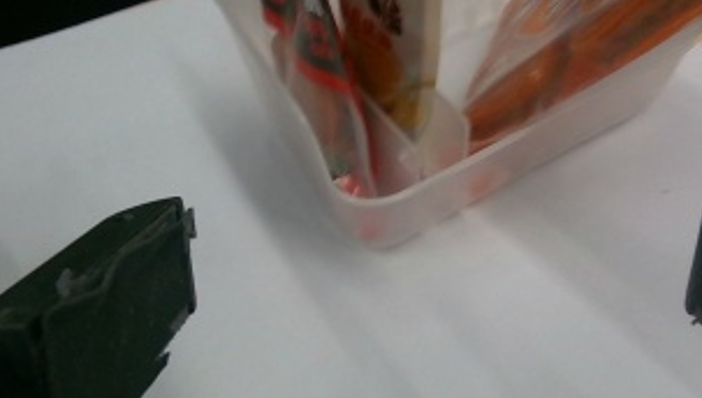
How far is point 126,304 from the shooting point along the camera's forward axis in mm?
70

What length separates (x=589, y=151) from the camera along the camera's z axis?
0.27 meters

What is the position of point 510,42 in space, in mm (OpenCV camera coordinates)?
(89, -87, 270)

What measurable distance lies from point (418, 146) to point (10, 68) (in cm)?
31.3

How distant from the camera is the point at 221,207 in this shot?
27.6 cm

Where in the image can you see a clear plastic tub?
(450, 179)

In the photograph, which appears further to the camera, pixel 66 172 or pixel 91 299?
pixel 66 172

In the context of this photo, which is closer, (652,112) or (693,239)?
(693,239)

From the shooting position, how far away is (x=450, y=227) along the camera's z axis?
0.829 feet

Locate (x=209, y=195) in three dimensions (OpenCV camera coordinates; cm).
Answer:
(-7.6, -0.2, 28.2)

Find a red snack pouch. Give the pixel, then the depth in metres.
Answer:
(304, 56), 0.203 metres

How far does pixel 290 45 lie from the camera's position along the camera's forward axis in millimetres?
211

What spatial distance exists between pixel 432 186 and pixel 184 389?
0.14m

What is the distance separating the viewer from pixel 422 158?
23.0 cm

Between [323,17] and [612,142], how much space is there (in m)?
0.19

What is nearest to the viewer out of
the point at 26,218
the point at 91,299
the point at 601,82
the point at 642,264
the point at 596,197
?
the point at 91,299

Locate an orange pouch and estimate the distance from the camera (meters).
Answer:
(582, 17), 0.205 meters

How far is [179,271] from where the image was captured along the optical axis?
3.27 inches

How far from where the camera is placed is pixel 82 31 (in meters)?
0.39

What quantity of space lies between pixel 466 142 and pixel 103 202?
0.654 ft
